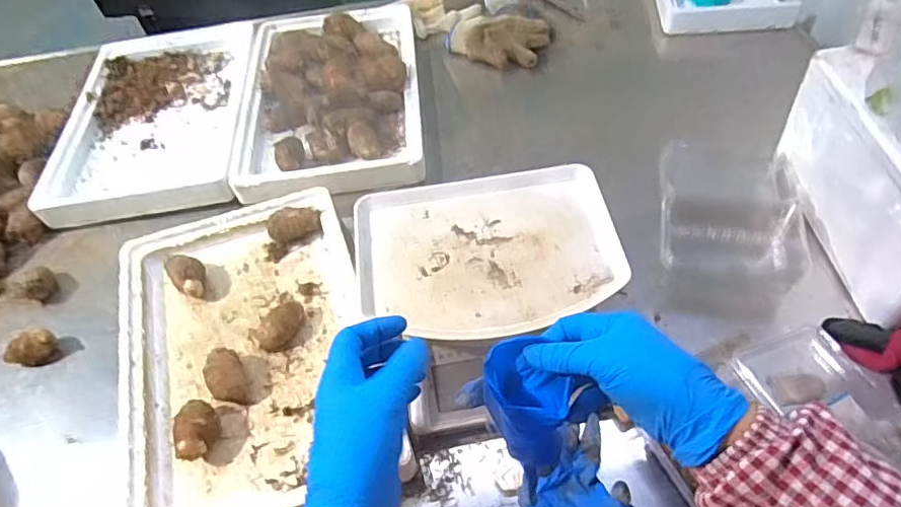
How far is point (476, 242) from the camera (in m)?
0.645
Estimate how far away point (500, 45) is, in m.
1.050
